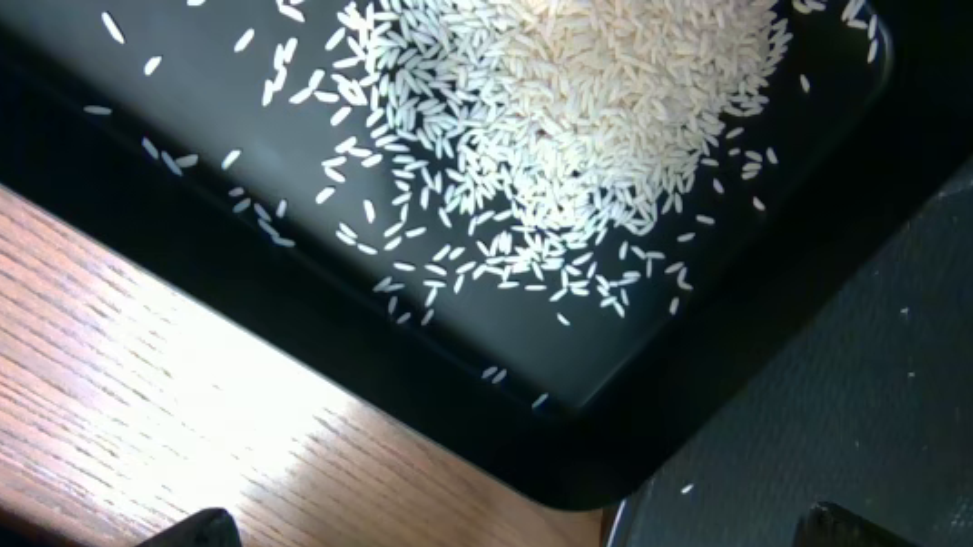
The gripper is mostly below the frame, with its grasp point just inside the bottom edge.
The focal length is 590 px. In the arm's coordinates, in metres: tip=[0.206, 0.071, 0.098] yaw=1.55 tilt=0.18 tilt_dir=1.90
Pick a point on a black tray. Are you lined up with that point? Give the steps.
Black tray: at (872, 137)
Spot straight below the gripper: (463, 304)
Offset right in the picture ≈ 0.130 m
Offset up in the picture ≈ 0.054 m
Picture right, in the arm's axes = (cos(yaw), sin(yaw)) = (cos(1.55), sin(1.55)) = (0.021, 1.000)
Picture up, in the arm's axes = (-sin(yaw), cos(yaw)) = (-1.000, 0.021)
Move = offset right × picture right + offset up × picture up = 0.130 × (0.021, 1.000) + 0.054 × (-1.000, 0.021) = (-0.051, 0.131) m
New position = tip + move = (0.206, 0.071) + (-0.051, 0.131) = (0.155, 0.202) m
Length of the move = √((-0.051)² + 0.131²) = 0.141 m
Lined up (within 0.02 m)? 0.141 ≥ 0.02, so no
